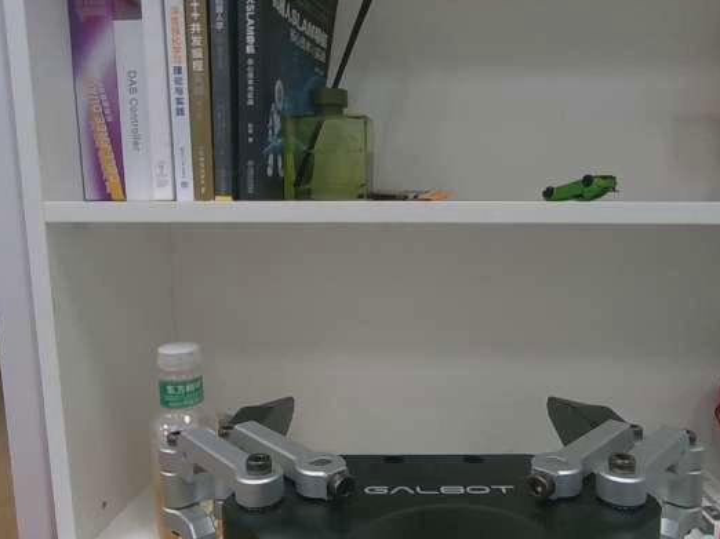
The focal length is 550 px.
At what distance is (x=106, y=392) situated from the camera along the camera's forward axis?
597 millimetres

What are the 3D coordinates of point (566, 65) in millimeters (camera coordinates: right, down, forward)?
(256, -253, 662)

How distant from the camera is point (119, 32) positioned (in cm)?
53.4

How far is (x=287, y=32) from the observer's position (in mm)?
575

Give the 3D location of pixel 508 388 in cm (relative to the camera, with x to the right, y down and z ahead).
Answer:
(20.1, 16.1, 71.9)

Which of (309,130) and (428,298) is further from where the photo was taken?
(428,298)

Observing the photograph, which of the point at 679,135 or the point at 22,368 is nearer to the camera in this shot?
the point at 679,135

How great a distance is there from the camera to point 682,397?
0.693m

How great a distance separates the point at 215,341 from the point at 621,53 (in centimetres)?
64.4

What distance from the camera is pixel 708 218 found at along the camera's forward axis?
43.4 centimetres

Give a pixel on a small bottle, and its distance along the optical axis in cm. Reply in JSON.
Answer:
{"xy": [180, 412], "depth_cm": 54.1}

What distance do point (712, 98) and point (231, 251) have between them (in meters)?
0.643

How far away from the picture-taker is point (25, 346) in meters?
0.795

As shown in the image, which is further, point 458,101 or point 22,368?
point 22,368

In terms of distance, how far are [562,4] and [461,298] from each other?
0.384 meters

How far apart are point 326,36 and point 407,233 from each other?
263 mm

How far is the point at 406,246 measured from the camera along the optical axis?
28.06 inches

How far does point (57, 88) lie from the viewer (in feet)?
1.714
